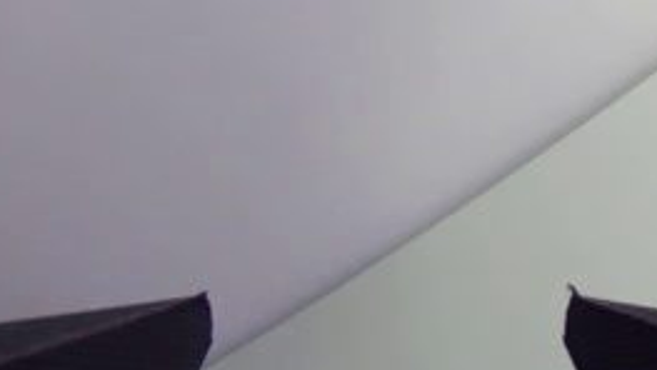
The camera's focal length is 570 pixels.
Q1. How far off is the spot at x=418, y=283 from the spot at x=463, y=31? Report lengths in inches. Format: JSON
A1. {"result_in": 13.2}

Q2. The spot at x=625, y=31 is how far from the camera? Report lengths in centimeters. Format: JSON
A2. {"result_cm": 72.6}

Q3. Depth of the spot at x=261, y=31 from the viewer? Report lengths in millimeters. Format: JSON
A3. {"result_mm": 701}

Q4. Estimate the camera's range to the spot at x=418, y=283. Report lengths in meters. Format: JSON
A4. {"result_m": 0.703}

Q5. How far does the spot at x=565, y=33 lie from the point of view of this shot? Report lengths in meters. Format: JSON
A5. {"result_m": 0.724}

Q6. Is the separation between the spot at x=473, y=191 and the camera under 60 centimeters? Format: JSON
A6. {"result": false}

